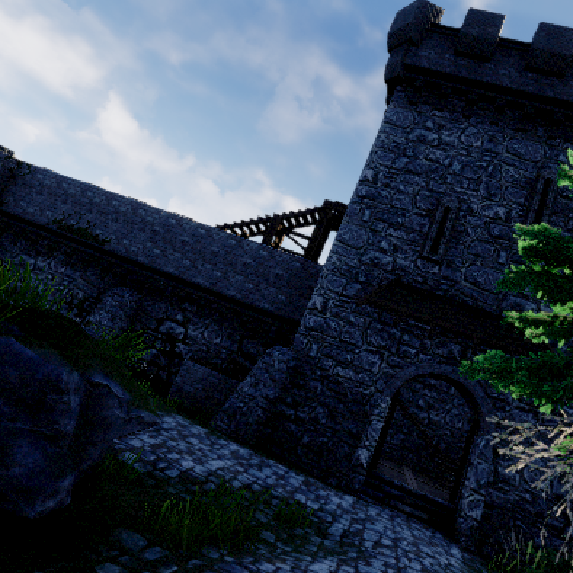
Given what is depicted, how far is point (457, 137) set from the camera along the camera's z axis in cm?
1589

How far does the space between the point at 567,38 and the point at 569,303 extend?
42.5ft

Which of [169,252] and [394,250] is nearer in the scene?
[394,250]

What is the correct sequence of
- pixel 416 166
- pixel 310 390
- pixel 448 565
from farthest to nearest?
pixel 416 166 > pixel 310 390 > pixel 448 565

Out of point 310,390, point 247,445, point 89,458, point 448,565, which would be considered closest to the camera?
point 89,458

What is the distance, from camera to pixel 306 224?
72.9 ft

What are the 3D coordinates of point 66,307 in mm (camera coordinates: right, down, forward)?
(-9562, 826, 21465)

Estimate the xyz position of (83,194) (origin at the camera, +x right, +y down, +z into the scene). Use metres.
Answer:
(-9.31, -4.37, 22.20)

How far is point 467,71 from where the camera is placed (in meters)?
15.9

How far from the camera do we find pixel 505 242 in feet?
48.2

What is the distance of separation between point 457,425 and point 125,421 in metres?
18.5

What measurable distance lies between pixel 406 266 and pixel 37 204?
1753 centimetres

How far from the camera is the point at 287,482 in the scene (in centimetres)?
1120

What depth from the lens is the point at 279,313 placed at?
18897 mm

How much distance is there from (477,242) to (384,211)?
3.27 meters

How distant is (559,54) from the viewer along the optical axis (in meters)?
14.8

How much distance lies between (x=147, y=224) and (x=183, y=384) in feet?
25.8

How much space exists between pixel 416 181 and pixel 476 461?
9105mm

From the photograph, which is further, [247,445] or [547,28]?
[547,28]

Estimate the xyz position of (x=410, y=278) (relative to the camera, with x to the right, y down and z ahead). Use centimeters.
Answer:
(413, -30, 1504)

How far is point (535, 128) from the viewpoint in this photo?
15371 millimetres

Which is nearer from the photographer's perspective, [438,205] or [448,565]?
[448,565]

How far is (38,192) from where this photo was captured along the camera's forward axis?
22735 mm
